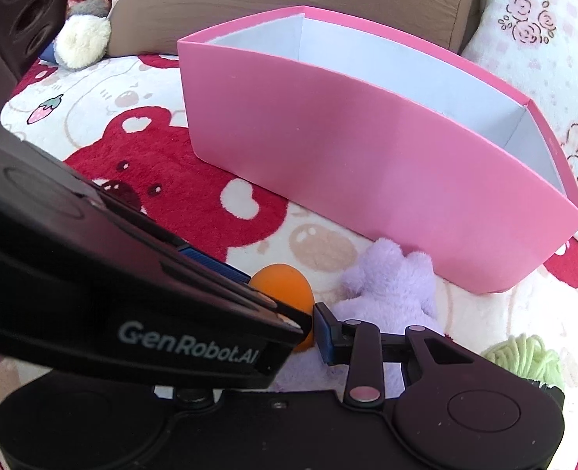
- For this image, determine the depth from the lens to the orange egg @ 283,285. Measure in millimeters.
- 147mm
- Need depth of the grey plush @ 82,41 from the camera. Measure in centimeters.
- 33.7cm
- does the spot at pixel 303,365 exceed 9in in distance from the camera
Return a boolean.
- false
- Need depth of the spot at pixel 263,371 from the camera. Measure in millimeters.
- 67mm
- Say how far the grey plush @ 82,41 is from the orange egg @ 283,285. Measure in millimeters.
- 565mm
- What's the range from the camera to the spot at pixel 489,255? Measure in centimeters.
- 15.6cm
